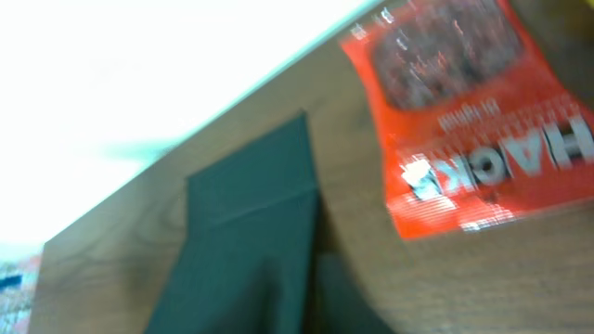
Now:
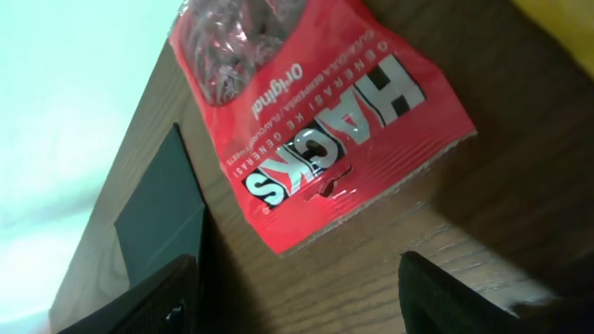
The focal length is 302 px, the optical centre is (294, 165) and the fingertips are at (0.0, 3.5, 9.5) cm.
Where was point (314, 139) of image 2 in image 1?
[489, 157]
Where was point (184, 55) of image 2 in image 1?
[371, 63]
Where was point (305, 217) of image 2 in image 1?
[452, 214]
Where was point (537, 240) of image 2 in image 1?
out of view
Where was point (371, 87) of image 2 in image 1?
[556, 132]
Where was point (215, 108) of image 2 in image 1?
[394, 110]
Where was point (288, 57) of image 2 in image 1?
[485, 93]
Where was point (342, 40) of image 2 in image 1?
[539, 94]
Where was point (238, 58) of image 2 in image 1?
[433, 81]
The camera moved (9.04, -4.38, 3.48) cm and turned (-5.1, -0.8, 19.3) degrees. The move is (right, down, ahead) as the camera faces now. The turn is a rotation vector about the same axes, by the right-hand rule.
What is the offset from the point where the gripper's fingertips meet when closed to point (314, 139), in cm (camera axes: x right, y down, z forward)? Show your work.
Match in image 1: (489, 157)
Lens distortion: small
Without the rotation = (489, 157) rotated by (5.1, 0.8, -19.3) degrees = (480, 64)
Shift in x = 480 - 314 = 166 px
Pixels from centre = 480 - 294 = 186 px
Depth = (focal length · move right - pixels from centre · move ahead) / shift = (302 · 9.04 - 186 · 3.48) / 166 = (2730.08 - 647.28) / 166 = 2082.8 / 166 = 12.5 cm
Right of the camera = (x - centre x) · depth / focal length = (314 - 294) · 12.5 / 302 = 0.8 cm
Down from the camera = (y - centre y) · depth / focal length = (139 - 165) · 12.5 / 302 = -1.1 cm
Offset = (right, down, depth) - fingertips = (0.8, -1.1, 12.5) - (0.0, 3.5, 9.5) = (0.8, -4.6, 3.0) cm
Would closing now pinch that exact spot? no
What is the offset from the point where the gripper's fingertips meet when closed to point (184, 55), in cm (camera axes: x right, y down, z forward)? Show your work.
Match in image 1: (371, 63)
Lens distortion: small
Without the rotation = (371, 63) rotated by (5.1, 0.8, -19.3) degrees = (334, 11)
Shift in x = 334 - 184 = 150 px
Pixels from centre = 334 - 294 = 40 px
Depth = (focal length · move right - pixels from centre · move ahead) / shift = (302 · 9.04 - 40 · 3.48) / 150 = (2730.08 - 139.2) / 150 = 2590.88 / 150 = 17.3 cm
Right of the camera = (x - centre x) · depth / focal length = (184 - 294) · 17.3 / 302 = -6.3 cm
Down from the camera = (y - centre y) · depth / focal length = (55 - 165) · 17.3 / 302 = -6.3 cm
Offset = (right, down, depth) - fingertips = (-6.3, -6.3, 17.3) - (0.0, 3.5, 9.5) = (-6.3, -9.8, 7.8) cm
Would closing now pinch that exact spot? no
